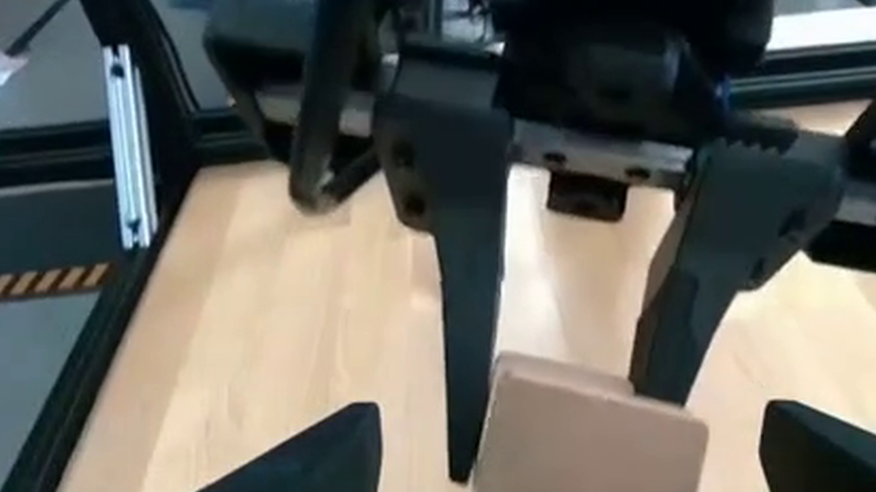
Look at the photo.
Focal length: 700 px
In a vertically flipped version of this photo, is the plain wood block at (593,450) on the right or left?
=> right
Turning the image 90 degrees counterclockwise, in which half would the plain wood block at (593,450) land, bottom or top?
=> top
